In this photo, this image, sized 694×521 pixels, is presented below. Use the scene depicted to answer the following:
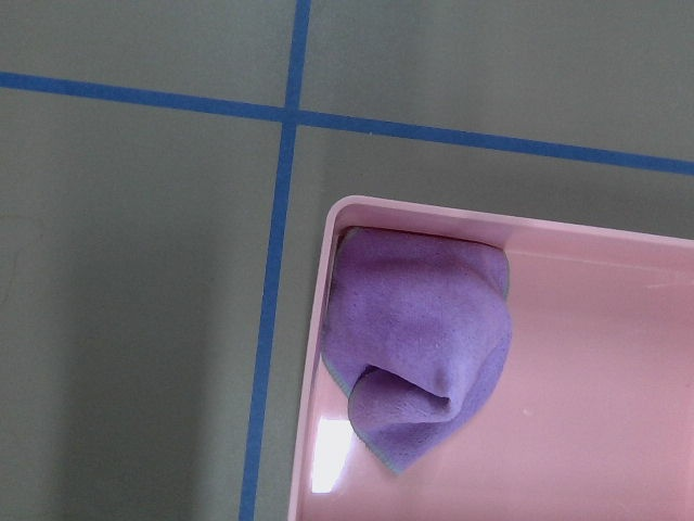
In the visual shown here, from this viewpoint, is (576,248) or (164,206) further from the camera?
(164,206)

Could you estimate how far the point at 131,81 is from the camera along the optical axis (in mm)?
339

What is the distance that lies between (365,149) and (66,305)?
229 millimetres

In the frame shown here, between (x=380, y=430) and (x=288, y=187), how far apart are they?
0.579 ft

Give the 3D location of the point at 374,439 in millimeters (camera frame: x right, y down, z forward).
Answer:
(18, 122, 340)

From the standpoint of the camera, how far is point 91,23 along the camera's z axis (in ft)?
1.104

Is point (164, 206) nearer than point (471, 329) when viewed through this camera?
No

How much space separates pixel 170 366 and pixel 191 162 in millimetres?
140

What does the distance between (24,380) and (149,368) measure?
8.1cm

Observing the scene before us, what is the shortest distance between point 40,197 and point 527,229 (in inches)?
12.17

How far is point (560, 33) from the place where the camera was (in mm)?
365

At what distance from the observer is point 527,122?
0.363 meters

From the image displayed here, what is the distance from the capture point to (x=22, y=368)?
333mm

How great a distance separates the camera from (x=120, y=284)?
338 mm

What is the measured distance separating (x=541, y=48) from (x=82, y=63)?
32.1 cm

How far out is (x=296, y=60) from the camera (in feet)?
1.143

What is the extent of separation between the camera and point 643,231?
373mm

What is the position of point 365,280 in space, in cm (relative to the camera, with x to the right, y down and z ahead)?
(1.0, 1.3, 29.9)

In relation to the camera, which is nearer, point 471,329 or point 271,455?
point 471,329

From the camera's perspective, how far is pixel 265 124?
34.6 cm

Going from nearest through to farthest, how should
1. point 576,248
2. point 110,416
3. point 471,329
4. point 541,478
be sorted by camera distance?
point 471,329, point 576,248, point 110,416, point 541,478

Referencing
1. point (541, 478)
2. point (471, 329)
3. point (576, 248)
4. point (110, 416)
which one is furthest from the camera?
point (541, 478)

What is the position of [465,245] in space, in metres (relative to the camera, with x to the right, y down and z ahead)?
(0.075, -0.008, 0.322)
